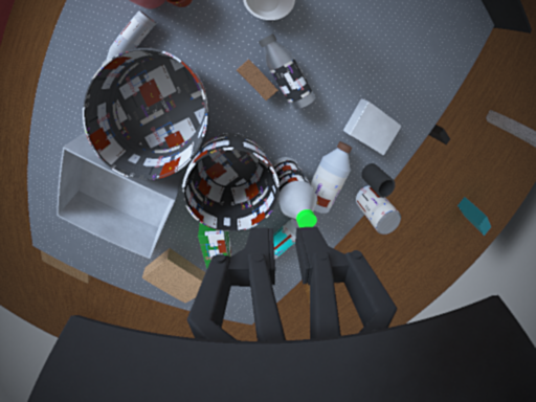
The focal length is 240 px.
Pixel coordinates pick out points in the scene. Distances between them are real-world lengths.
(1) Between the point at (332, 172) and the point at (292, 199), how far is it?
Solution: Around 5 in
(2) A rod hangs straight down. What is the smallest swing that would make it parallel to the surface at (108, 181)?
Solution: Around 90 deg
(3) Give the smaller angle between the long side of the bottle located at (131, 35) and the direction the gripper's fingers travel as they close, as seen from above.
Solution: Around 43 deg
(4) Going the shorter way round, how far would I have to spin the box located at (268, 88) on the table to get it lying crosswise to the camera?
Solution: Around 48 deg
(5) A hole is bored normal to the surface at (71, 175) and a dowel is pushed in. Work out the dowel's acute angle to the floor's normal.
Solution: Around 90 deg
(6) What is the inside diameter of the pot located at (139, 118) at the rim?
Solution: Around 8 in
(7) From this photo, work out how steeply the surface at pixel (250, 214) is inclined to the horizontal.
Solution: Around 88 deg
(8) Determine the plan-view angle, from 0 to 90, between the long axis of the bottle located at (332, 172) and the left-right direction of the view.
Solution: Around 71 deg
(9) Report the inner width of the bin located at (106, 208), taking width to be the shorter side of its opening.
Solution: Around 6 in
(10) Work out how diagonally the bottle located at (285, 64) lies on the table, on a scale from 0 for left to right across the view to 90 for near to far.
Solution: Around 59 deg
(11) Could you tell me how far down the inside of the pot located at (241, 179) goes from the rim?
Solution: Around 5 in
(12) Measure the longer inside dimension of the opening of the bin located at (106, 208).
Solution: Around 9 in
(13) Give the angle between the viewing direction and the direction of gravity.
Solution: Around 34 deg
